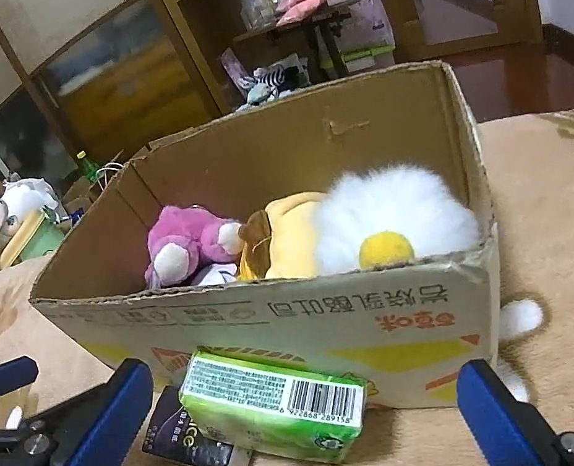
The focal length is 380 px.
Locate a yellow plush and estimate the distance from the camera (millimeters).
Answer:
(282, 235), 214 millimeters

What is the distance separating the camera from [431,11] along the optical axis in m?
1.59

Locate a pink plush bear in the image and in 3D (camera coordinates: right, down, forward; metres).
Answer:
(190, 247), at (-0.058, 0.008, 0.225)

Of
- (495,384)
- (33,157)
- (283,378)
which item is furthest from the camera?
(33,157)

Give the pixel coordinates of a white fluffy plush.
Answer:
(388, 222)

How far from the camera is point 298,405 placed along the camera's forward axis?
141 millimetres

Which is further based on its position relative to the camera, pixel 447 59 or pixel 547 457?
pixel 447 59

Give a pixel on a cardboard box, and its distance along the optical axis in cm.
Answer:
(282, 321), 12.9 cm

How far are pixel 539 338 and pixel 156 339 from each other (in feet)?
0.63

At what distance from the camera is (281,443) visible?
144 millimetres

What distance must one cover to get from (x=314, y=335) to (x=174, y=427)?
4.81 inches

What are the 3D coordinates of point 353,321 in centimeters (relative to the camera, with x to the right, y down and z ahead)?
(2.1, 2.9, 12.0)

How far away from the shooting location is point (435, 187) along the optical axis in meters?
0.13

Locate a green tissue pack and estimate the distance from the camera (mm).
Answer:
(273, 405), 141 mm

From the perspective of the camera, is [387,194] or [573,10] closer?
[387,194]

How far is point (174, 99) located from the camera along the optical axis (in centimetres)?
136.2

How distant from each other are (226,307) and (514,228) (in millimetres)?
194

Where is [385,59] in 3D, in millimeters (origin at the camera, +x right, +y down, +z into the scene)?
(373, -682, 1349)

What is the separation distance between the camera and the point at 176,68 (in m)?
1.28

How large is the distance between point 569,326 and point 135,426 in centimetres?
20.1

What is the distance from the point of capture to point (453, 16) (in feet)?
5.20

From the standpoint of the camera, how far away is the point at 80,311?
0.17m
